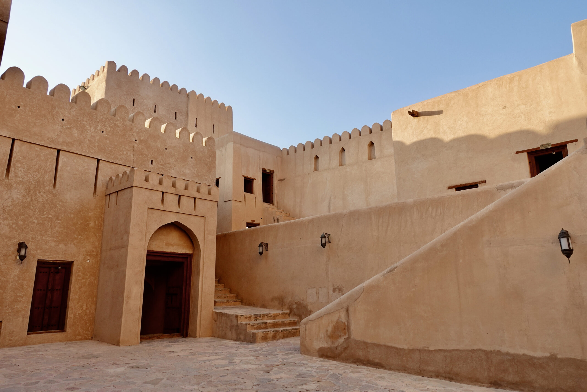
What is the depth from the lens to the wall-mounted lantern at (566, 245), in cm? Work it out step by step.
Edges: (562, 228), (569, 263)
True size parallel to the image plane ≈ 38.0 cm
Size in pixels = √((569 - 562)² + (263 - 228)²) = 36 px
Focal length ≈ 410 px
Depth = focal length · true size / size in pixels = 410 · 38.0 / 36 = 432.8 cm
